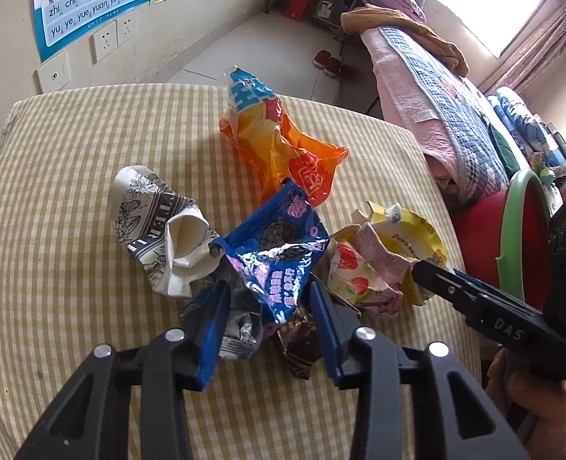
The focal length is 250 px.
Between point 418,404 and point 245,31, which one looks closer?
point 418,404

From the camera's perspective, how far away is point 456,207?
336mm

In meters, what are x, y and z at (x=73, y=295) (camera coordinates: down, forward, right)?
(0.044, 0.118, -0.137)

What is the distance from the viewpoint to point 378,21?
2.699 feet

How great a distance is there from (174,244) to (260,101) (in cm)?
11.6

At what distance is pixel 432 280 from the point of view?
0.151m

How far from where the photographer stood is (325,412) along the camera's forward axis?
0.480 feet

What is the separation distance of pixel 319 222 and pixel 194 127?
0.456 ft

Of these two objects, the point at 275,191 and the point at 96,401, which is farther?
the point at 275,191

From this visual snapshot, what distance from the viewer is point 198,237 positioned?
0.131m

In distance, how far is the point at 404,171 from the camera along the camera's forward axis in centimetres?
29.3

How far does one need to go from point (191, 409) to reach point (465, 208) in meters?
0.432

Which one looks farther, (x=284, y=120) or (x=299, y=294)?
(x=284, y=120)

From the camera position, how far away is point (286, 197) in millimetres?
168

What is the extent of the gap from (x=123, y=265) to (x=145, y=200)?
0.049 m

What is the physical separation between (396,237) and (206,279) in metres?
0.148

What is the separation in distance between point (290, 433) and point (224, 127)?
240mm

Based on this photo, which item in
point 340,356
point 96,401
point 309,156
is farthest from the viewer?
point 309,156

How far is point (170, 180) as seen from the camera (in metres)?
0.176

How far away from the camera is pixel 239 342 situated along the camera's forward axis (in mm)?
102

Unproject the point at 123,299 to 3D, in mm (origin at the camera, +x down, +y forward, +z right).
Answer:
(45, 132, -101)

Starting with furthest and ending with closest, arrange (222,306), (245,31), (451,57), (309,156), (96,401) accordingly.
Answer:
(245,31) → (451,57) → (309,156) → (222,306) → (96,401)

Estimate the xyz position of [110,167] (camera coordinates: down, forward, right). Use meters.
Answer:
(-0.050, 0.161, -0.137)
